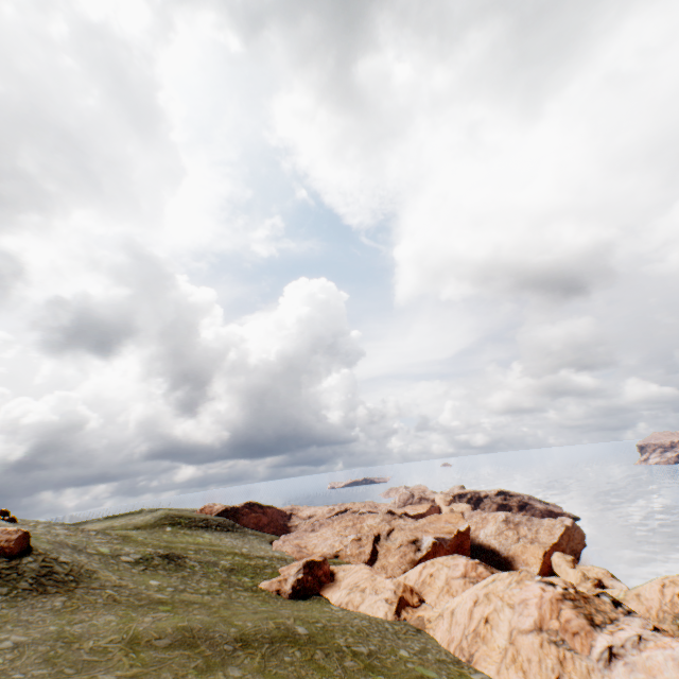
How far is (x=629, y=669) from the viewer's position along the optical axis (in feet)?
62.0

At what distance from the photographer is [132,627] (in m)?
19.8

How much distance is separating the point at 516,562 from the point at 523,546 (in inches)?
151

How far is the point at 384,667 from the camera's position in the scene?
67.5 ft

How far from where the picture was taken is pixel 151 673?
1603 centimetres

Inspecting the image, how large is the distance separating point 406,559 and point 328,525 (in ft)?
103

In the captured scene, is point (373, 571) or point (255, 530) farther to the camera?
point (255, 530)

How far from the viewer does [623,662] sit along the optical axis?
1928 centimetres

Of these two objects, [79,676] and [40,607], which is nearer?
[79,676]

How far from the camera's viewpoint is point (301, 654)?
67.0 feet

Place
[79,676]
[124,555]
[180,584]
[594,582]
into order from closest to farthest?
[79,676]
[180,584]
[124,555]
[594,582]

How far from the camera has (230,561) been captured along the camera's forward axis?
43562mm

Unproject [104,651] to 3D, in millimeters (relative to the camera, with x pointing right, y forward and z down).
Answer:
(-11756, 16984, 15631)

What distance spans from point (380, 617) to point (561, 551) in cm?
5428

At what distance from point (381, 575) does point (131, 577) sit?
24.7 metres

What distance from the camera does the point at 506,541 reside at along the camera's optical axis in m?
71.6

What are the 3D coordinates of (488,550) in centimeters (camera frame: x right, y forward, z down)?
(3126, 7119, 4416)

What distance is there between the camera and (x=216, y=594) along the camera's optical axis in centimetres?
3102

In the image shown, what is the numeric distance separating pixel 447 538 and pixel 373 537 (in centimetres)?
1291

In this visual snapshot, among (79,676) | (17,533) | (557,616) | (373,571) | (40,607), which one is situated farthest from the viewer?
(373,571)

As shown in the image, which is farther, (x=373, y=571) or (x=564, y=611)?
(x=373, y=571)

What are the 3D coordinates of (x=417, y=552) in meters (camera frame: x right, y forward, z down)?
(12.25, 53.31, 33.40)

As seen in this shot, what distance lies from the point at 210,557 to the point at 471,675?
34.3m
